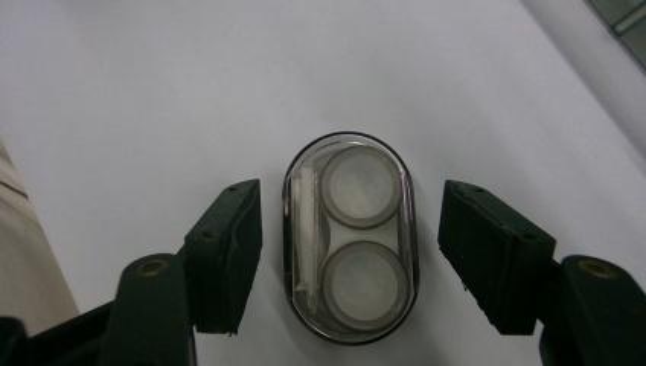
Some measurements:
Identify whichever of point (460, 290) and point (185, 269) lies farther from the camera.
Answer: point (460, 290)
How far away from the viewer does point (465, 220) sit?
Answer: 79 millimeters
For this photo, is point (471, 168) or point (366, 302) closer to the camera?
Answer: point (366, 302)
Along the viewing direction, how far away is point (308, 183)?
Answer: 106 millimeters
